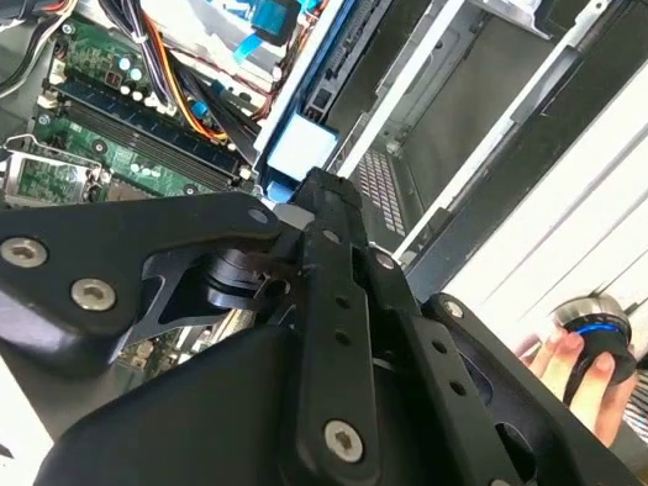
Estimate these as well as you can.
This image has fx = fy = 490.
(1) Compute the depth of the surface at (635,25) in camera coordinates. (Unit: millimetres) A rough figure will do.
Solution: Approximately 167 millimetres
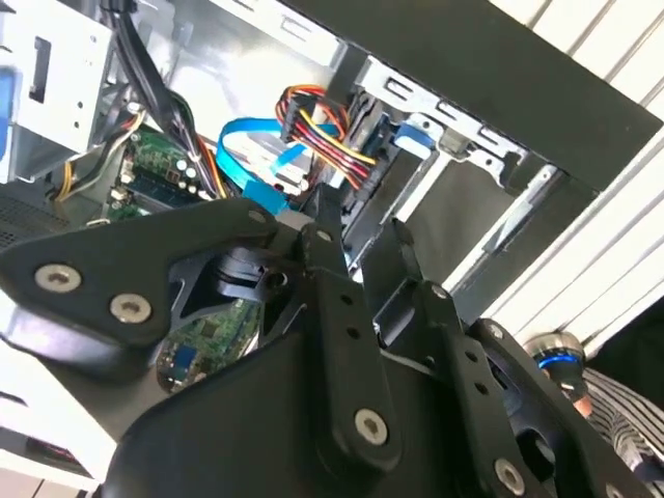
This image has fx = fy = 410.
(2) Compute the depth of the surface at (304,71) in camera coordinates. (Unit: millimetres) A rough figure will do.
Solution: Approximately 325 millimetres
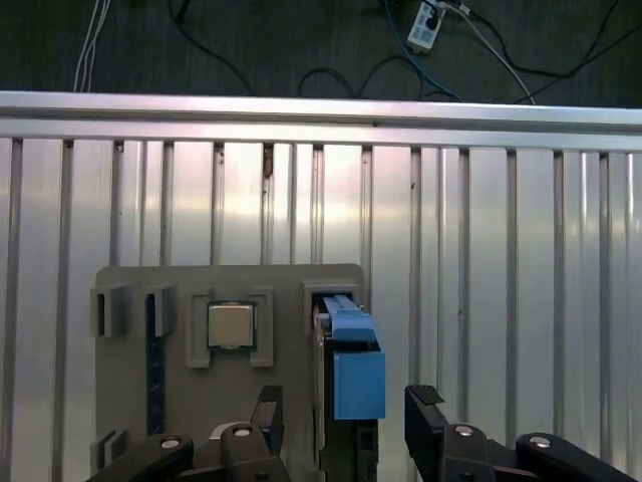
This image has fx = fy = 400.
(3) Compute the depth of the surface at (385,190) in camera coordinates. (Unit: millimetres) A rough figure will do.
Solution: Approximately 322 millimetres
